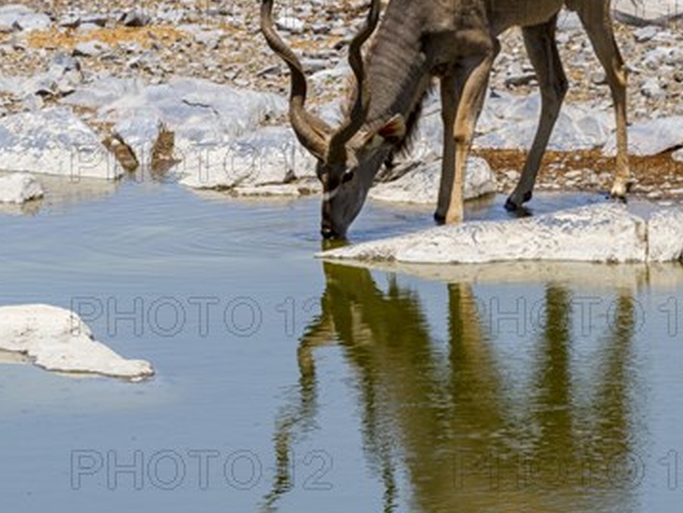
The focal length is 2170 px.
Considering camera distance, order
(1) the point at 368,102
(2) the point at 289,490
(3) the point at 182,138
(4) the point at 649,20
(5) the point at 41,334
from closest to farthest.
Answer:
1. (2) the point at 289,490
2. (5) the point at 41,334
3. (1) the point at 368,102
4. (3) the point at 182,138
5. (4) the point at 649,20

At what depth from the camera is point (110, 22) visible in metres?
21.7

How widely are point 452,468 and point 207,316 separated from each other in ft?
10.1

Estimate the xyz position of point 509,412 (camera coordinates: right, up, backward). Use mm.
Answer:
(785, -728, -10162)

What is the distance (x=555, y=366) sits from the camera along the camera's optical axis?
11062 mm

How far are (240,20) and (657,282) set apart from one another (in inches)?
383

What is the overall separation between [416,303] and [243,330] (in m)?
1.18

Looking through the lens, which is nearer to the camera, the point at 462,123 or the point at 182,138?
the point at 462,123

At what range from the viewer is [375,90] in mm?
14259

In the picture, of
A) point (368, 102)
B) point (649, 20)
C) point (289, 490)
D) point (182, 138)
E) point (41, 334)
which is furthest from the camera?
point (649, 20)

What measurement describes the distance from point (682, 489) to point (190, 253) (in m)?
5.39

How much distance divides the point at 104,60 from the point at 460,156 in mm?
6645

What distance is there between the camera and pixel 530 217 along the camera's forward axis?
14.4m

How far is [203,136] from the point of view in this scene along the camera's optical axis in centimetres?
1760

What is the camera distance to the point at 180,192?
15.9 meters

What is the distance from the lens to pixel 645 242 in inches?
524

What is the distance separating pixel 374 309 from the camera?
40.6ft

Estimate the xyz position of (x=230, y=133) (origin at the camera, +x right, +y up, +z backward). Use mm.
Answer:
(-909, 1011, -17712)

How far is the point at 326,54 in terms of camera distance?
66.2 feet

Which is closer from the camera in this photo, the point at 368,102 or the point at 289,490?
the point at 289,490

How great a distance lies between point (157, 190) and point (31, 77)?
4.12 meters

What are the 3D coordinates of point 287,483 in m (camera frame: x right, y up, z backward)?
(-0.22, -0.94, -8.99)

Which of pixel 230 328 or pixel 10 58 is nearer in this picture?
pixel 230 328
